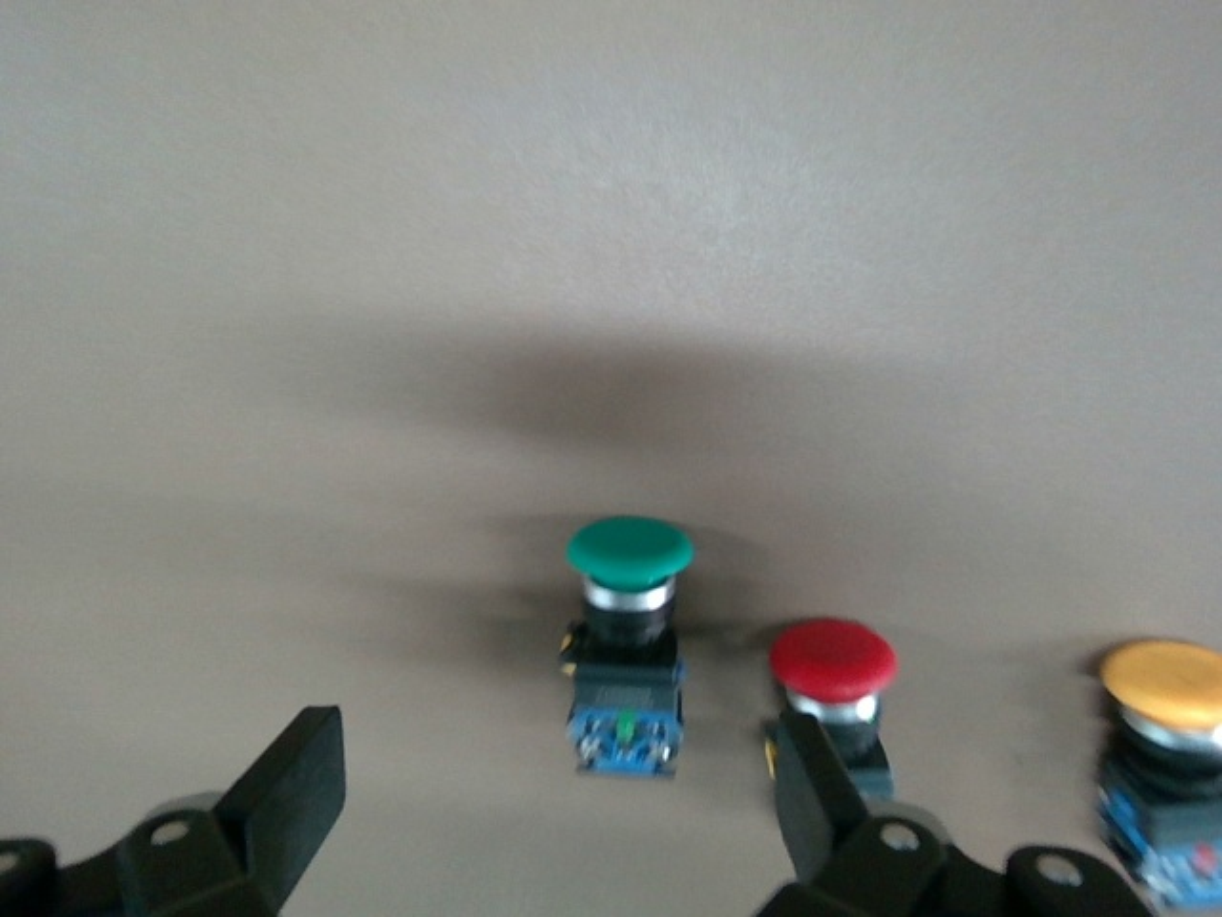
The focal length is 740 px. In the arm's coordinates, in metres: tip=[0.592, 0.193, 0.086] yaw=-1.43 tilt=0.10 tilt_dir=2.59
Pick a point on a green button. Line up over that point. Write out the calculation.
Green button: pixel (627, 652)
Going straight down, the gripper lands at: (592, 615)
Gap right in the picture ~ 0.011 m
Gap up in the picture ~ -0.012 m
Picture right, in the arm's axes = (cos(yaw), sin(yaw)) = (cos(-1.43), sin(-1.43)) = (0.140, -0.990)
Picture up, in the arm's axes = (-sin(yaw), cos(yaw)) = (0.990, 0.140)
Move = gap right * picture right + gap up * picture up = 0.011 * (0.140, -0.990) + (-0.012) * (0.990, 0.140) = (-0.010, -0.013) m
Goal = tip + move = (0.592, 0.193) + (-0.010, -0.013) = (0.582, 0.180) m
Distance to move = sqrt((-0.010)**2 + (-0.013)**2) = 0.016 m
Already lined up (within 0.02 m)? 0.016 < 0.02, so yes
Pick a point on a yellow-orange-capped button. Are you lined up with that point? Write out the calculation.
Yellow-orange-capped button: pixel (1165, 738)
Going straight down, the gripper lands at: (592, 615)
Gap right in the picture ~ 0.177 m
Gap up in the picture ~ -0.039 m
Picture right, in the arm's axes = (cos(yaw), sin(yaw)) = (cos(-1.43), sin(-1.43)) = (0.140, -0.990)
Picture up, in the arm's axes = (-sin(yaw), cos(yaw)) = (0.990, 0.140)
Move = gap right * picture right + gap up * picture up = 0.177 * (0.140, -0.990) + (-0.039) * (0.990, 0.140) = (-0.014, -0.181) m
Goal = tip + move = (0.592, 0.193) + (-0.014, -0.181) = (0.578, 0.012) m
Distance to move = sqrt((-0.014)**2 + (-0.181)**2) = 0.182 m
Lined up (within 0.02 m)? 0.182 >= 0.02, so no
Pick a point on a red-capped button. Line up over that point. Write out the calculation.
Red-capped button: pixel (833, 686)
Going straight down, the gripper lands at: (592, 615)
Gap right in the picture ~ 0.074 m
Gap up in the picture ~ -0.021 m
Picture right, in the arm's axes = (cos(yaw), sin(yaw)) = (cos(-1.43), sin(-1.43)) = (0.140, -0.990)
Picture up, in the arm's axes = (-sin(yaw), cos(yaw)) = (0.990, 0.140)
Move = gap right * picture right + gap up * picture up = 0.074 * (0.140, -0.990) + (-0.021) * (0.990, 0.140) = (-0.010, -0.076) m
Goal = tip + move = (0.592, 0.193) + (-0.010, -0.076) = (0.582, 0.117) m
Distance to move = sqrt((-0.010)**2 + (-0.076)**2) = 0.077 m
Already lined up (within 0.02 m)? 0.077 >= 0.02, so no
